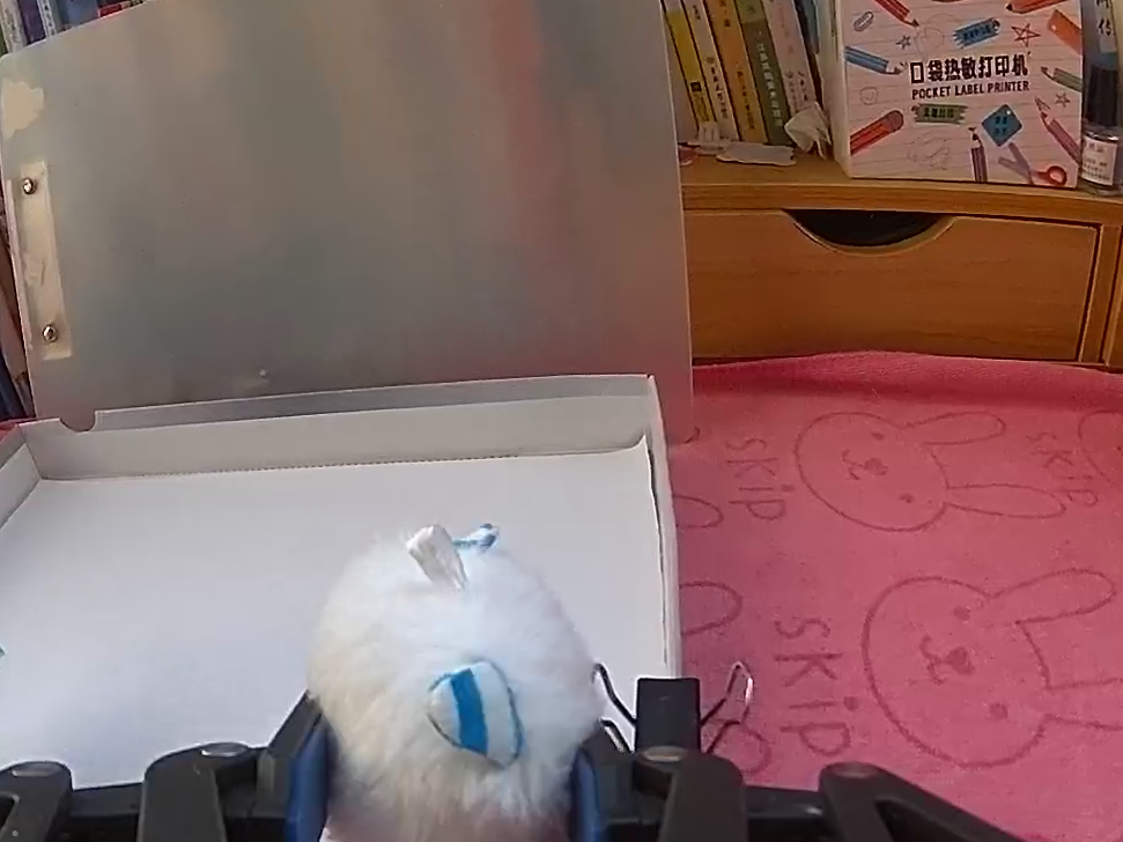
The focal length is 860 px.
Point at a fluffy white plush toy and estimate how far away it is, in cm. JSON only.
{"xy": [452, 695], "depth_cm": 11.2}
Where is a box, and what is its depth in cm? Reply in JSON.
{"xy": [244, 555], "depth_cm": 32.4}
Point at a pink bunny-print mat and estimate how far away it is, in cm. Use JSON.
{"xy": [973, 603], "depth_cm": 24.5}
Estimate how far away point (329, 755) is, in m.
0.118
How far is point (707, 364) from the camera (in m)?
0.373
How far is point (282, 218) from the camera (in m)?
0.354
